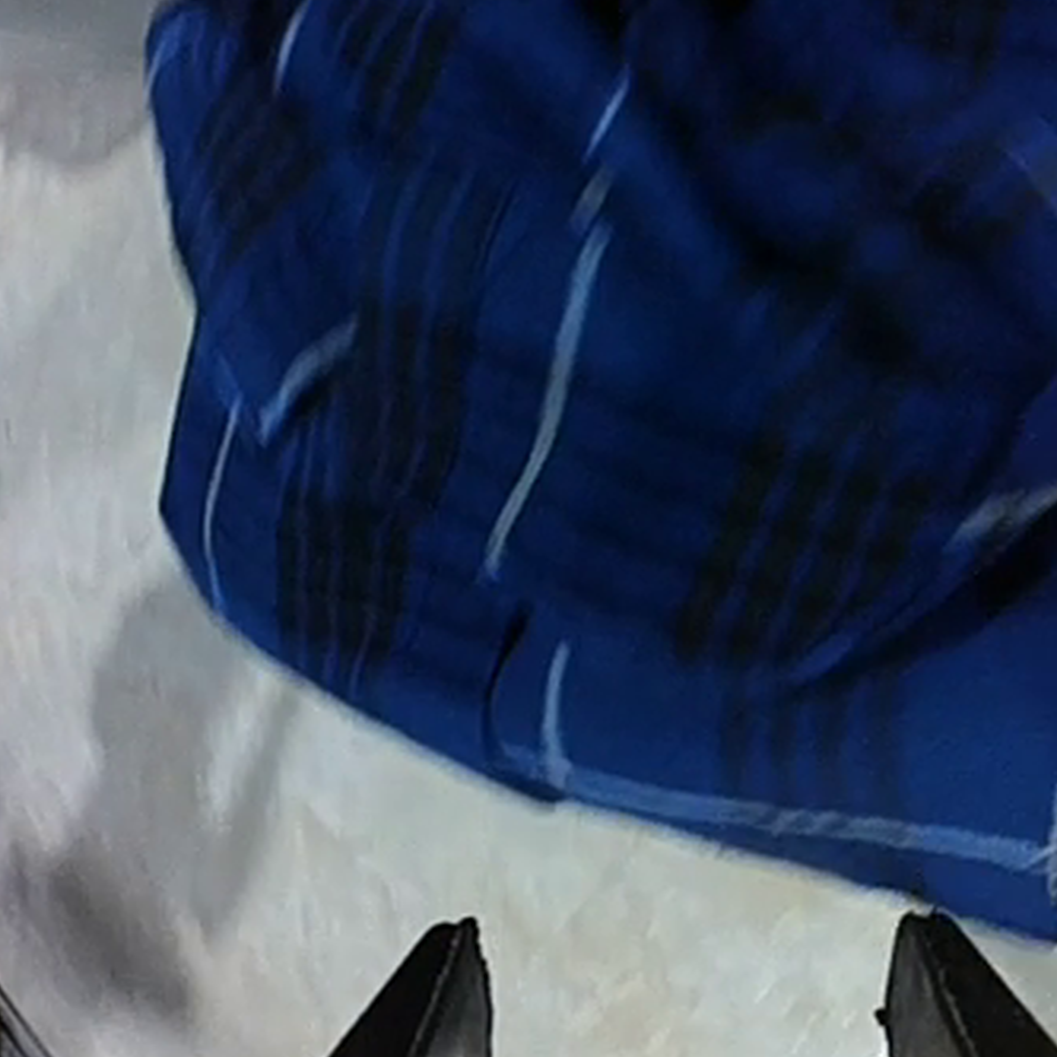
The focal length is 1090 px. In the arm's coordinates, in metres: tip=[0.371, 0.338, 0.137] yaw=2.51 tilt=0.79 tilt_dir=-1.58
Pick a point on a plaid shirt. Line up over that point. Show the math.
Plaid shirt: at (715, 204)
Spot straight below the gripper: (940, 823)
Offset right in the picture ≈ -0.023 m
Offset up in the picture ≈ 0.098 m
Picture right, in the arm's axes = (cos(yaw), sin(yaw)) = (cos(2.51), sin(2.51)) = (-0.807, 0.590)
Picture up, in the arm's axes = (-sin(yaw), cos(yaw)) = (-0.590, -0.807)
Move = offset right · picture right + offset up · picture up = -0.023 · (-0.807, 0.590) + 0.098 · (-0.590, -0.807) = (-0.039, -0.093) m
Goal = tip + move = (0.371, 0.338) + (-0.039, -0.093) = (0.332, 0.245) m
Length of the move = √((-0.039)² + (-0.093)²) = 0.101 m
Lined up before moving (within 0.02 m)? 0.101 ≥ 0.02, so no
